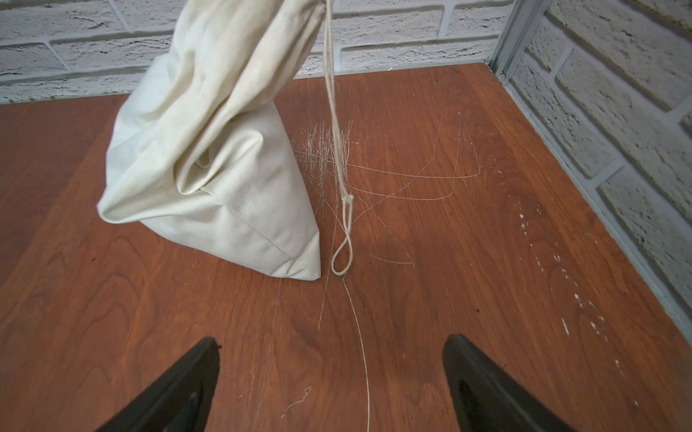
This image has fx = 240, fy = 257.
[request] Could you estimate how far the point at [49, 31] is from the camera?
[reply] roughly 36.5 cm
[request] Find which of the point at [169, 231] and the point at [213, 327] lies farther from the camera.
[reply] the point at [213, 327]
[request] What's the length of the vector from the point at [49, 31] to the point at [547, 368]?
[reply] roughly 71.8 cm
[request] Quick one: the point at [67, 188] nearer the lens than the point at [224, 239]?
[reply] no
